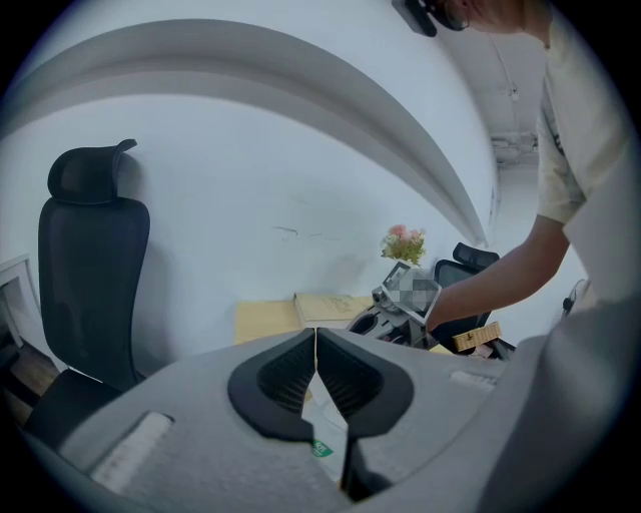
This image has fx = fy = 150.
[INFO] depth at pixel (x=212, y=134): 297 millimeters
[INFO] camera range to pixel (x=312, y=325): 393 millimeters
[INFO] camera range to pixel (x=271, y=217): 437 millimeters
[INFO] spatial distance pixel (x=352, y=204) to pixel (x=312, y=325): 437 millimeters
